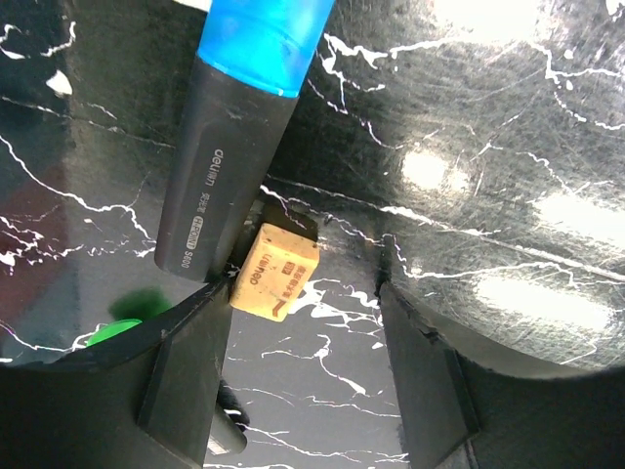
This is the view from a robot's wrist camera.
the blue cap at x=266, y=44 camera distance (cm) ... 8.8
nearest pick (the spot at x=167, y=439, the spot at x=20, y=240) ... spot at x=167, y=439
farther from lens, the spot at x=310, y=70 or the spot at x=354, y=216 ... spot at x=354, y=216
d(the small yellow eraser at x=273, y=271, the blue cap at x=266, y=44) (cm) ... 7.0
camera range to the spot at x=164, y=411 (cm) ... 8.0
